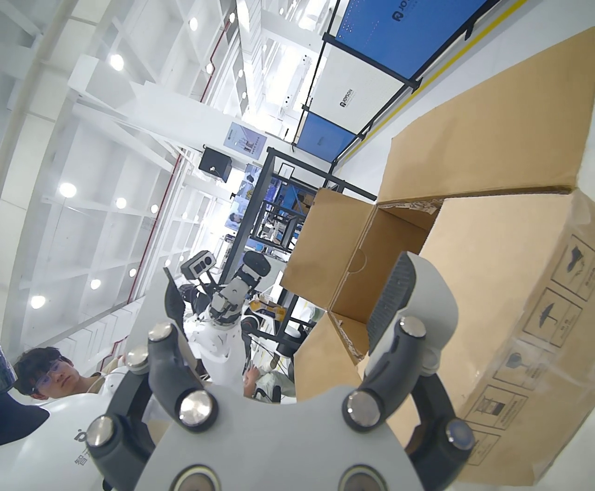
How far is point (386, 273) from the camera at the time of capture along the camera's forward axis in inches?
17.44

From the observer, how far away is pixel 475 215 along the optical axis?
0.197 meters

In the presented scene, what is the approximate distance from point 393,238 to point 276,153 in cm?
70.6

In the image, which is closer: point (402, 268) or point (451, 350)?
point (402, 268)

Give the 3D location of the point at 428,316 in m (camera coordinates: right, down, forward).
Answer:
(0.047, 0.024, 0.075)

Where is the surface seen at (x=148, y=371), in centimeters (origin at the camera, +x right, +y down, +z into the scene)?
(-5.0, 4.3, 7.7)

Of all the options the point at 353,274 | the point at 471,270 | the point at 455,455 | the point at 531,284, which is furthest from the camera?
the point at 353,274

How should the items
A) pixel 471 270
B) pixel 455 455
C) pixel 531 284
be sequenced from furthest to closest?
pixel 471 270, pixel 531 284, pixel 455 455

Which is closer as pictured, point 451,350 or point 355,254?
point 451,350

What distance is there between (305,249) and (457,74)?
2.345 metres

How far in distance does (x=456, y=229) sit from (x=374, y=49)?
9.602 feet

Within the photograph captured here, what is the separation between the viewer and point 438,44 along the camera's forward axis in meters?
1.867

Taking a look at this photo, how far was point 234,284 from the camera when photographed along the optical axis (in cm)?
43.0

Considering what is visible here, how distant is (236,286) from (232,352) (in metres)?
0.202

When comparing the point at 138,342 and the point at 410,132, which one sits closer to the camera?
the point at 138,342

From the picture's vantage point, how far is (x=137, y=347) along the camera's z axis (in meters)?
0.079

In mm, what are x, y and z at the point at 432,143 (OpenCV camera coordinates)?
(184, -134, 280)

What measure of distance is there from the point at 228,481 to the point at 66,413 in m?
0.546

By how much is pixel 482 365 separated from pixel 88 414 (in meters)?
0.588

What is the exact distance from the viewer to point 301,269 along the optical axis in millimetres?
480

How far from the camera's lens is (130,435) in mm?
65

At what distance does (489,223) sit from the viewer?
18.1cm

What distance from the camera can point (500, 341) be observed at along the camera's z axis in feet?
0.468
